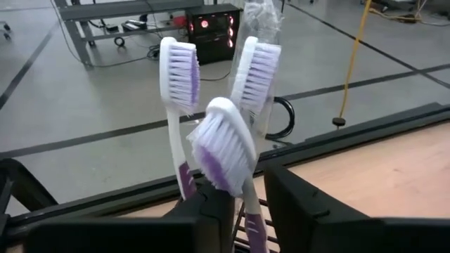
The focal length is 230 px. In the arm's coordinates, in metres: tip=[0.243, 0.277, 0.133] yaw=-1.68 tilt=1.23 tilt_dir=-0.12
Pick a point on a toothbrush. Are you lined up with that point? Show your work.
Toothbrush: pixel (178, 62)
Going straight down, the gripper lands at: (247, 168)
Error right in the picture ≈ -0.032 m
Error up in the picture ≈ 0.021 m
Picture right, in the arm's axes = (cos(yaw), sin(yaw)) = (cos(-1.68), sin(-1.68)) = (-0.109, -0.994)
Picture up, in the arm's axes = (-sin(yaw), cos(yaw)) = (0.994, -0.109)
Move = error right × picture right + error up × picture up = -0.032 × (-0.109, -0.994) + 0.021 × (0.994, -0.109) = (0.024, 0.030) m
New position = tip + move = (0.243, 0.277) + (0.024, 0.030) = (0.267, 0.307) m
Distance to move = √(0.024² + 0.030²) = 0.038 m
Lined up (within 0.02 m)? 0.038 ≥ 0.02, so no
